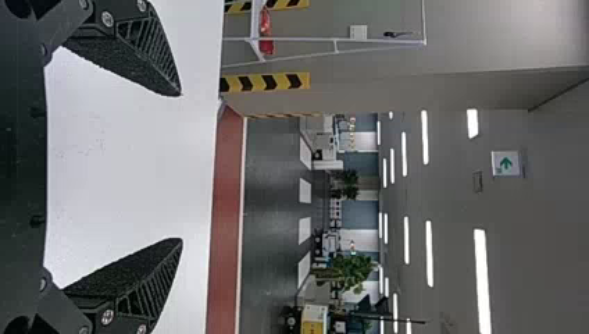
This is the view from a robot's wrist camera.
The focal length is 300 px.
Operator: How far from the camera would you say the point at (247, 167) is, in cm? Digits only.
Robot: 339.6
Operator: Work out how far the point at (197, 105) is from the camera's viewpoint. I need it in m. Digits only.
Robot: 0.566
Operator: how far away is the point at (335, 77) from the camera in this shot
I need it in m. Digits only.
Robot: 2.184
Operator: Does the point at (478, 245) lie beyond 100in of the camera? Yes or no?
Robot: Yes
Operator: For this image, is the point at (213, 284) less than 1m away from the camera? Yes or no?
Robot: No
